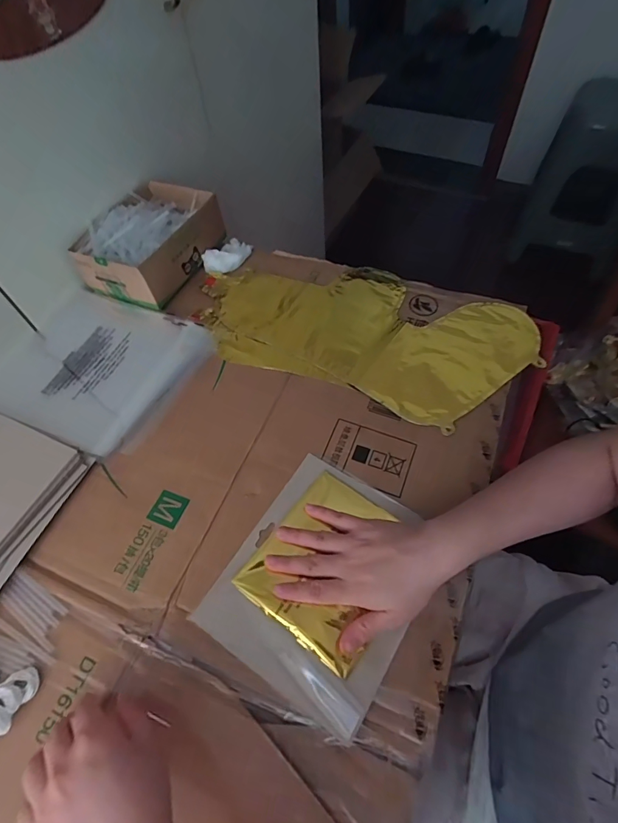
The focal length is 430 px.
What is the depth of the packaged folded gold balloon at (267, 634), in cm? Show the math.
Endpoints: (395, 501), (265, 682)
Real size ≈ 20.6 cm
Size in pixels = sqrt((395 - 265)^2 + (682 - 501)^2) = 223 px
Distance from the camera = focal length * real size / size in pixels = 430 * 20.6 / 223 = 39.7 cm
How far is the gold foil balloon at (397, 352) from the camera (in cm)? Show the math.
Endpoints: (223, 291), (542, 364)
Real size ≈ 41.4 cm
Size in pixels = sqrt((542 - 223)^2 + (364 - 291)^2) = 327 px
Distance from the camera = focal length * real size / size in pixels = 430 * 41.4 / 327 = 54.4 cm
